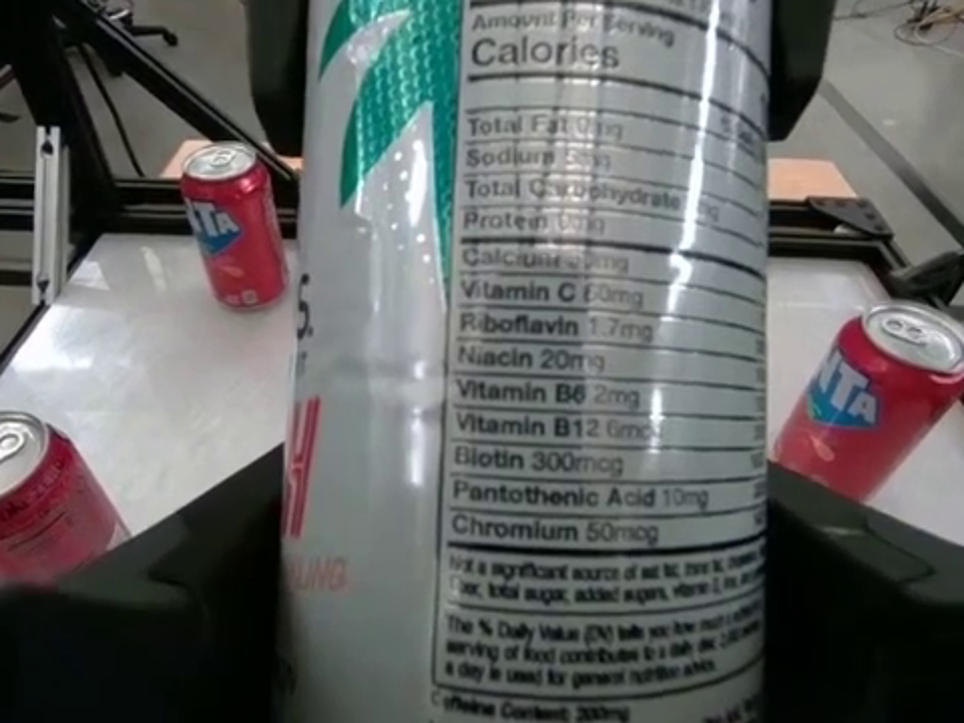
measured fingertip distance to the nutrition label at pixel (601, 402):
2 inches
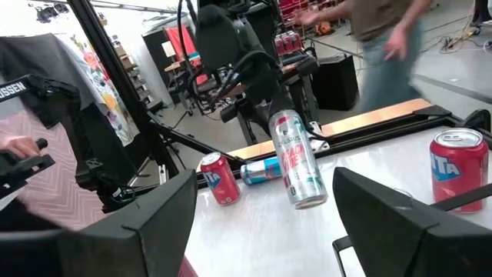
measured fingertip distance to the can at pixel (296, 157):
11 inches
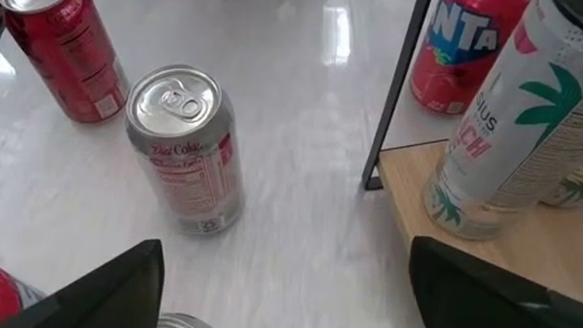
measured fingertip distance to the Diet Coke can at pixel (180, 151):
5 inches
